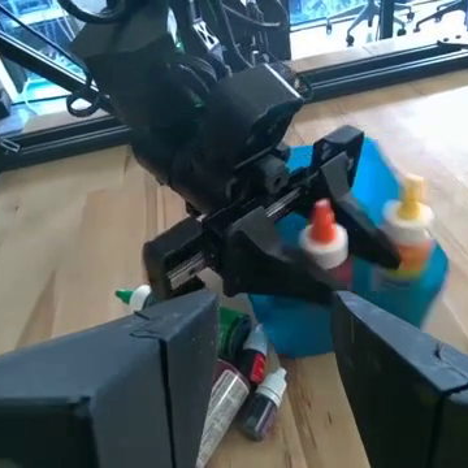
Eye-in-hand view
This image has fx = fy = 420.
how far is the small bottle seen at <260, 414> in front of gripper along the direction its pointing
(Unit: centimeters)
10.3
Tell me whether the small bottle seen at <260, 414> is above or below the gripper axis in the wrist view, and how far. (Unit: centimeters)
down: 13.4
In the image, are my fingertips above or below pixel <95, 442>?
above
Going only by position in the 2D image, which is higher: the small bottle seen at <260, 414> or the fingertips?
the fingertips
